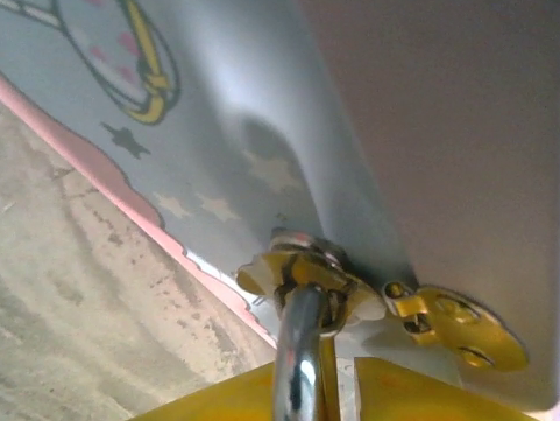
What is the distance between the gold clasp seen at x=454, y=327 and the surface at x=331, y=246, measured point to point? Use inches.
around 0.9 inches

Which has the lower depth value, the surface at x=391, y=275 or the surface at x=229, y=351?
the surface at x=391, y=275

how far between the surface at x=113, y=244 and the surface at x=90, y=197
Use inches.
around 0.4 inches

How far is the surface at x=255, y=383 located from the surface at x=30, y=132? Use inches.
around 2.1 inches

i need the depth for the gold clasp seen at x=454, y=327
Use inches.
around 2.7 inches

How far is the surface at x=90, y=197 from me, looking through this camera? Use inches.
around 3.3 inches

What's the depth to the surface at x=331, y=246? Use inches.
around 2.8 inches

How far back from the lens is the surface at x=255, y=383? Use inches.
around 3.1 inches

